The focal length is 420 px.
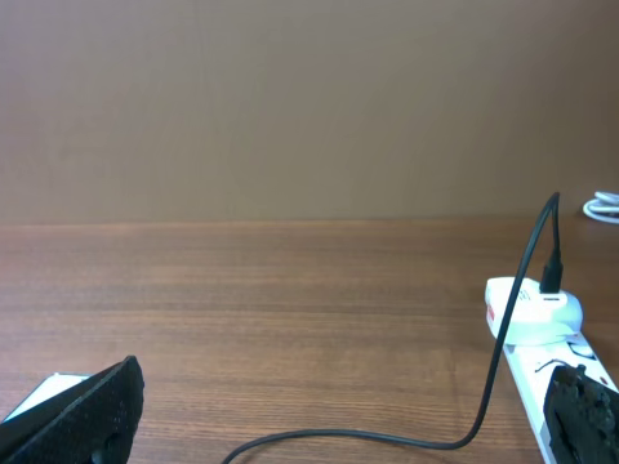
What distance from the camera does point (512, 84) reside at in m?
0.524

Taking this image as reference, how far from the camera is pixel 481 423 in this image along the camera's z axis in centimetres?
28.5

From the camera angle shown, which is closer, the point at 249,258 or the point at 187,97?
the point at 249,258

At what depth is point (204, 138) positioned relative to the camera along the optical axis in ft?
2.018

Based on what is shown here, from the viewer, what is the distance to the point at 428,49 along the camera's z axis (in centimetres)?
52.0

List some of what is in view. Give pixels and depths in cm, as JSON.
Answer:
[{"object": "white adapter", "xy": [537, 309], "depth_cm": 31.4}]

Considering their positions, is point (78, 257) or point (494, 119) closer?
point (494, 119)

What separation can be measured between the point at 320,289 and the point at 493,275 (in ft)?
0.652

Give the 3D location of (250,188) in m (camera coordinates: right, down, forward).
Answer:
(-0.086, -0.065, 0.640)

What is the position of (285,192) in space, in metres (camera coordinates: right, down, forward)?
(-0.034, -0.059, 0.635)

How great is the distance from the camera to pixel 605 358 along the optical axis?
0.332 metres

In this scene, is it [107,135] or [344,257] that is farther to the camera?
[107,135]

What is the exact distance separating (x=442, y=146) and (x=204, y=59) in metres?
0.343

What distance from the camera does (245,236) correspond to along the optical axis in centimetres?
61.3

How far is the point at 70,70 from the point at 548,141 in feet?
2.180

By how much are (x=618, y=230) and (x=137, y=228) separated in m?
0.698

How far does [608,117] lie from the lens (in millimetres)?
524

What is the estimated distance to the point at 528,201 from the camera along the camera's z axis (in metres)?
0.590
